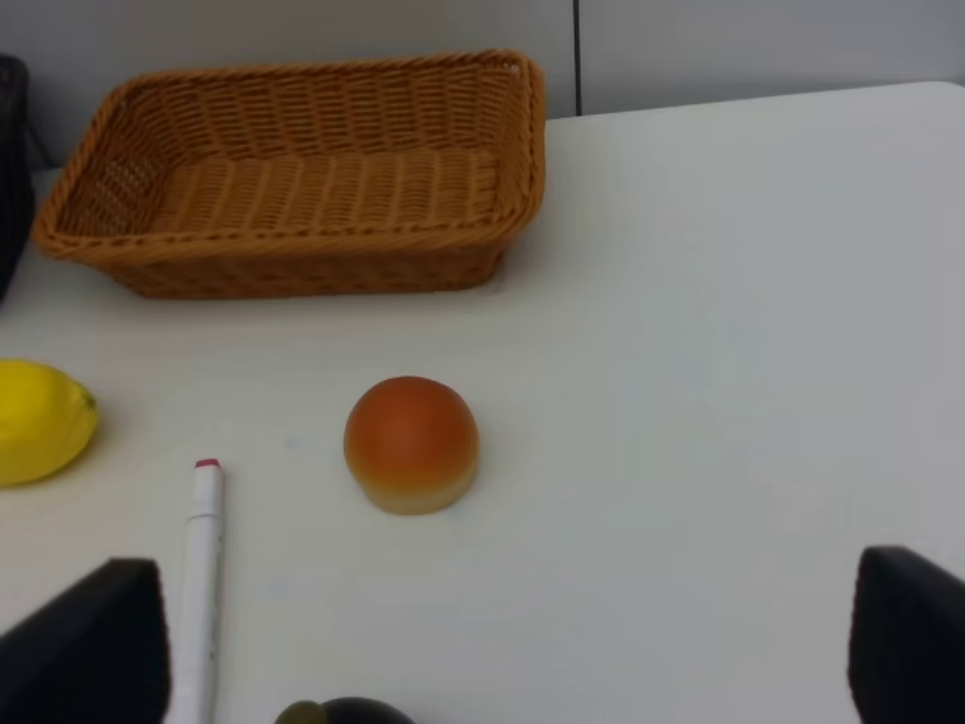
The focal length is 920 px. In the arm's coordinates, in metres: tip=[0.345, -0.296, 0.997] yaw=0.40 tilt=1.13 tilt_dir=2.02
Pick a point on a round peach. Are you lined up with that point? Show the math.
Round peach: pixel (410, 445)
Going straight down, the gripper lands: below the image
Error right in the image ≈ -0.046 m
Error up in the image ≈ 0.188 m
Image right, in the arm's axes = (cos(yaw), sin(yaw)) = (cos(0.40), sin(0.40)) = (0.921, 0.389)
Image up, in the arm's axes = (-sin(yaw), cos(yaw)) = (-0.389, 0.921)
Move = error right × image right + error up × image up = -0.046 × (0.921, 0.389) + 0.188 × (-0.389, 0.921) = (-0.115, 0.155) m
Goal = tip + move = (0.345, -0.296) + (-0.115, 0.155) = (0.230, -0.141) m
Length of the move = √((-0.115)² + 0.155²) = 0.193 m
Lined up (within 0.02 m)? 0.193 ≥ 0.02, so no
